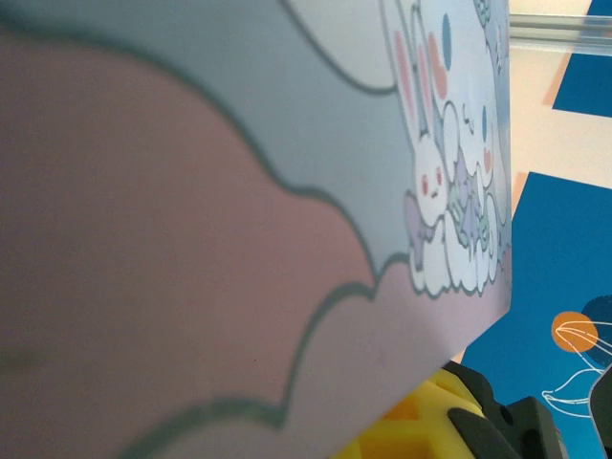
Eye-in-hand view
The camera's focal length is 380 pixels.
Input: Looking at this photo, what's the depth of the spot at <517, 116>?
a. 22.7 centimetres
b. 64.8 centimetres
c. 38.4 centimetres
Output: b
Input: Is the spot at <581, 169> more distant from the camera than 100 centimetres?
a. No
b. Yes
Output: a
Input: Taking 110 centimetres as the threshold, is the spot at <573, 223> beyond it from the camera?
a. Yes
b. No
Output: b
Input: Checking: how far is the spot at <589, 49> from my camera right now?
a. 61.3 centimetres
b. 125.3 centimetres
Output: a
